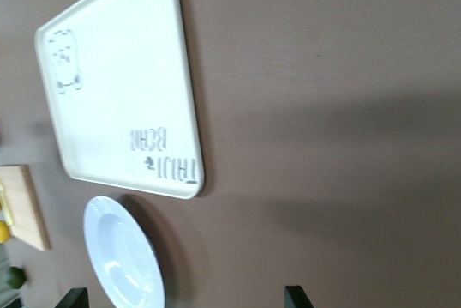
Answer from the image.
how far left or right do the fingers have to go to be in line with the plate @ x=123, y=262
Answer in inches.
5.3 to the left
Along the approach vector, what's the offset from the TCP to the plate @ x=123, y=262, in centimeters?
39.3
